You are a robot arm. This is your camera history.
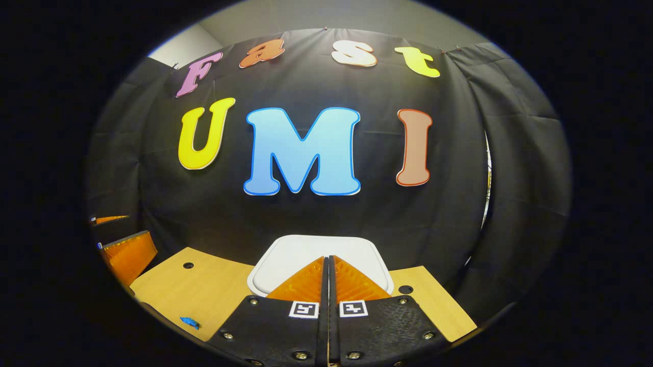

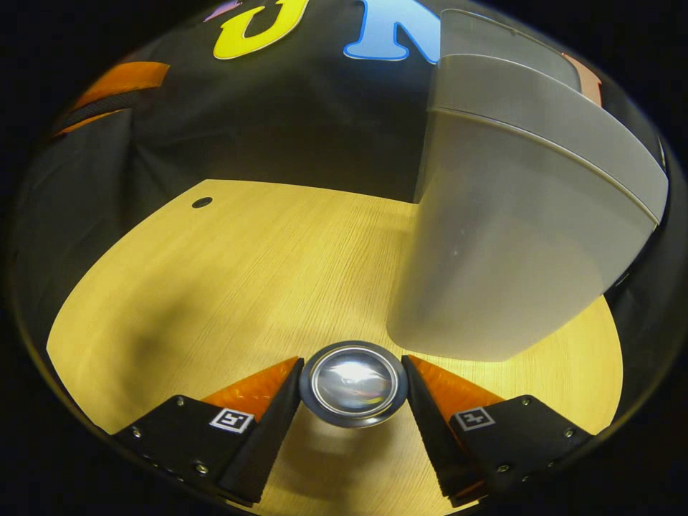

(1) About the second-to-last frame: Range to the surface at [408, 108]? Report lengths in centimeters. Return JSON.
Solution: {"estimate_cm": 45.9}
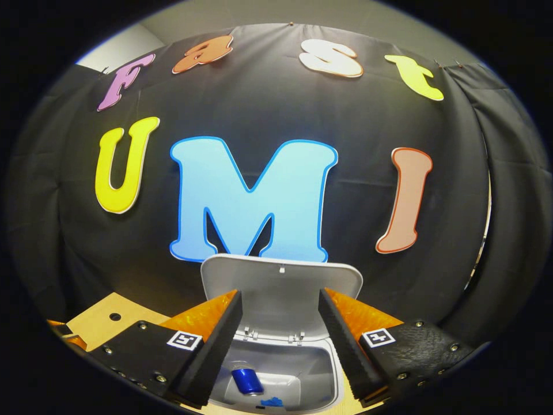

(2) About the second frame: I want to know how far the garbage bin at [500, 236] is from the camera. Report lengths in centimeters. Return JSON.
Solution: {"estimate_cm": 11.1}
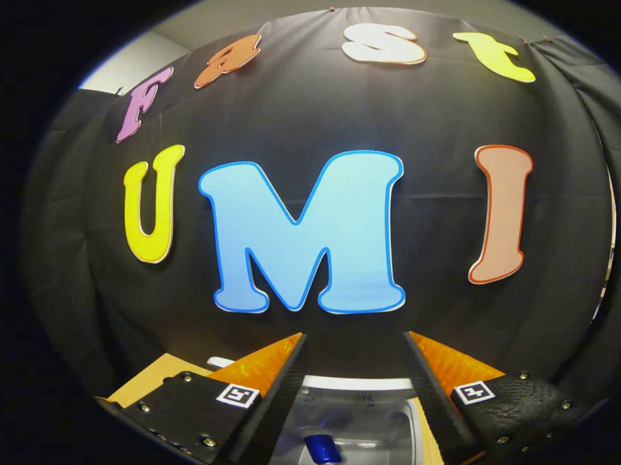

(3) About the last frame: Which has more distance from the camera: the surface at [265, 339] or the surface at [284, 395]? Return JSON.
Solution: {"estimate": "surface at [265, 339]"}
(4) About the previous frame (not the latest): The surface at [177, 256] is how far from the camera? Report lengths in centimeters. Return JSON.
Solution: {"estimate_cm": 36.9}
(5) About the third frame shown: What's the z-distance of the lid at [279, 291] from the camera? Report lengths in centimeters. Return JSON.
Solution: {"estimate_cm": 19.3}
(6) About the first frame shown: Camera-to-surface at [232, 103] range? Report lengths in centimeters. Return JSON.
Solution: {"estimate_cm": 43.4}
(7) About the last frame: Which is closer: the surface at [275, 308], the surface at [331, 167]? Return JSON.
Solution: {"estimate": "surface at [331, 167]"}
